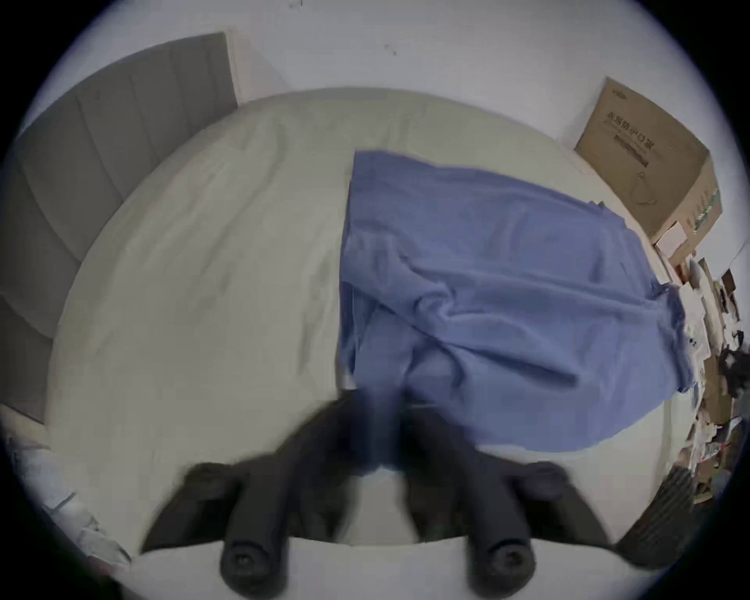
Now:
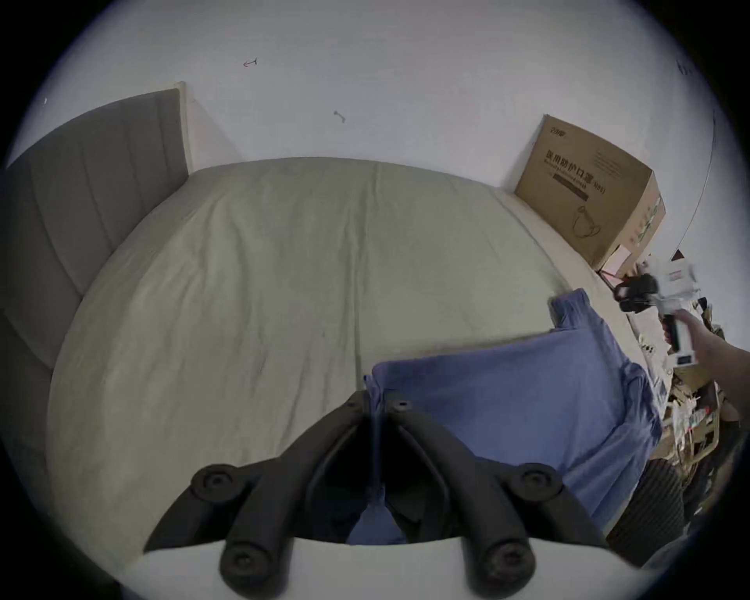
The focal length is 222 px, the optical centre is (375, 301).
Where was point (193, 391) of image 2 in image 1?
[201, 234]
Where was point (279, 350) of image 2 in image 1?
[298, 197]
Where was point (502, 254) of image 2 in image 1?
[555, 179]
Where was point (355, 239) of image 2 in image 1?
[397, 134]
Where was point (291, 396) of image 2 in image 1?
[298, 232]
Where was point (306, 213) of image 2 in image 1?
[350, 117]
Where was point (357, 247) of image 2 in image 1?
[398, 138]
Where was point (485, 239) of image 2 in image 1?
[538, 163]
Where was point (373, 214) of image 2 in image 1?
[419, 122]
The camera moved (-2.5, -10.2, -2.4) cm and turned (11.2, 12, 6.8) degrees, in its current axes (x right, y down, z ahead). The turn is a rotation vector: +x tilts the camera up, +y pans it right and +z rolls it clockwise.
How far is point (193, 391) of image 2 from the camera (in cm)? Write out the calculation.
In image 1: (201, 234)
Lens distortion: too large to triangulate
Estimated depth ~ 15.9 cm
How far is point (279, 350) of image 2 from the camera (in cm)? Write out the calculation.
In image 1: (298, 197)
Lens distortion: too large to triangulate
Estimated depth ~ 20.9 cm
